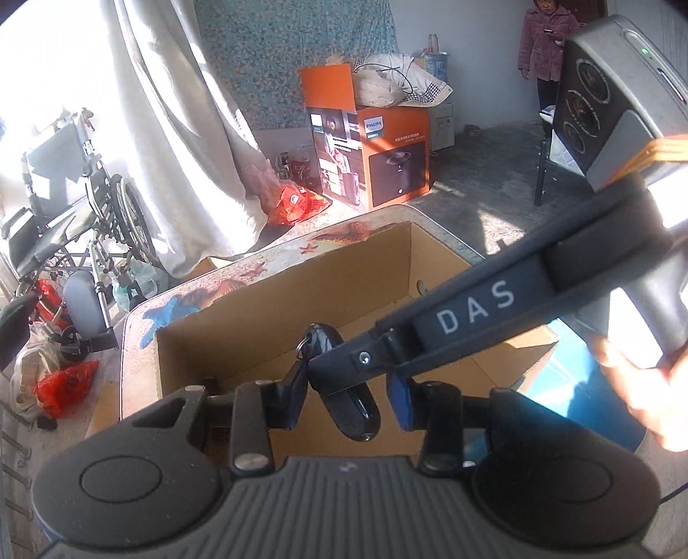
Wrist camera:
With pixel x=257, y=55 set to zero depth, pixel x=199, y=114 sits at -0.4 m.
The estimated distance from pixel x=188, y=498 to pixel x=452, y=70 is 2.7 m.
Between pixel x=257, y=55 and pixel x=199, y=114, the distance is 0.8 m.
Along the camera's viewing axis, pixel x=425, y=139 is 1.4 m out.
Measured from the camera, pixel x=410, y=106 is 1.3 m away.
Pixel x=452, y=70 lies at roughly 1.9 m from the camera.
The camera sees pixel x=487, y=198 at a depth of 1.5 m.
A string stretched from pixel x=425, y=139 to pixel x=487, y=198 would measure 0.5 m.
